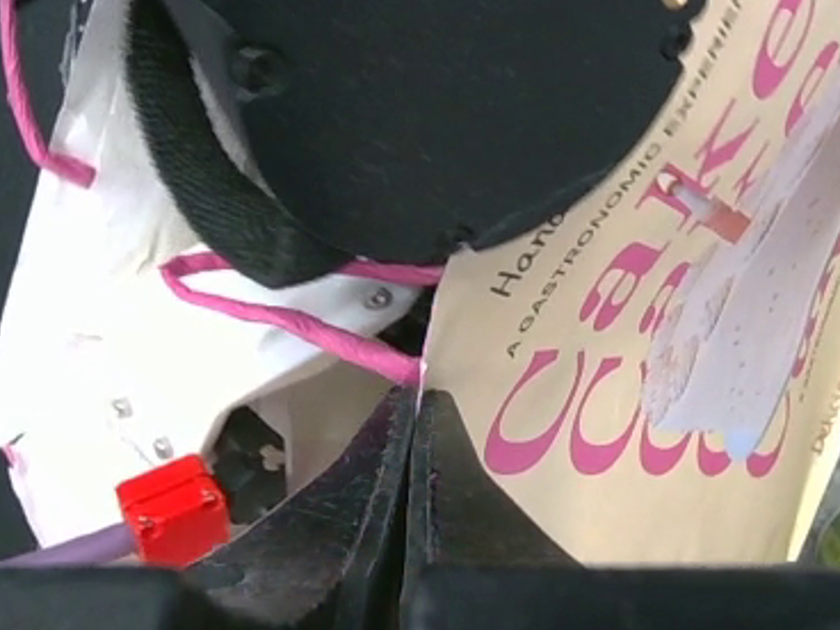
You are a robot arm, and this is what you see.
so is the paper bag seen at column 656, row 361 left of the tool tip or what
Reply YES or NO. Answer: NO
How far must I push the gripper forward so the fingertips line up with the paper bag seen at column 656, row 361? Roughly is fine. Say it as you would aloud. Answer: Thirty-eight millimetres
